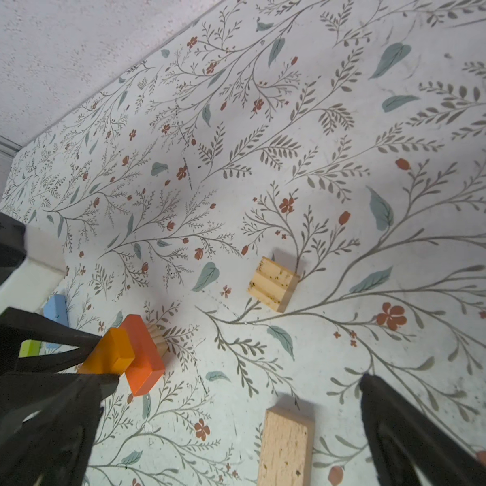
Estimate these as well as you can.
To aim at the plain tan grooved wood block located at (x=289, y=429), where should the TCP go, across and up or down in cm? Answer in JSON. Use signs: + is right and down.
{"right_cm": 3.7, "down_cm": 8.9}
how far till the fingertips are even with the plain tan grooved wood block located at (x=289, y=429)
I need it in cm. Answer in JSON.
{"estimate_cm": 3.9}
Given the gripper's current pointing direction, how far ahead of the fingertips is the red-orange block located at (x=143, y=373) in cm? Answer in JSON.
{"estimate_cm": 9.3}
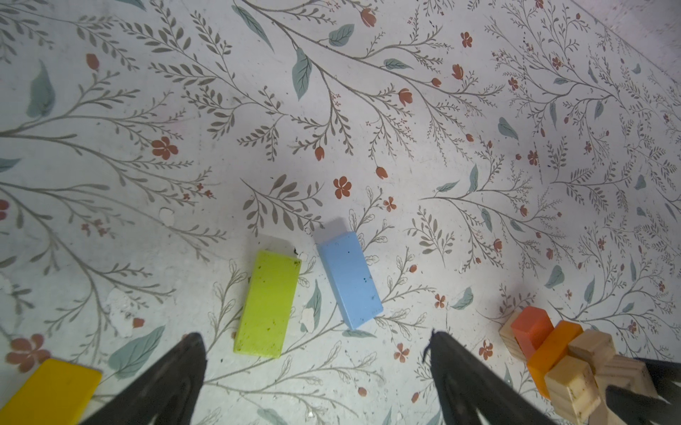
To aim at the yellow block located at (x=50, y=400), where should the TCP go, across and up or down in cm? Answer in JSON. Use signs: + is right and down.
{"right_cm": -13.7, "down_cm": 4.9}
how far till the fingertips are even with the green block located at (x=261, y=334)
I need it in cm. Answer in JSON.
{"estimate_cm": 4.3}
Given the gripper's current pointing direction, how far ahead of the fingertips is the orange block located at (x=552, y=351) in cm? Answer in JSON.
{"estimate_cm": 6.2}
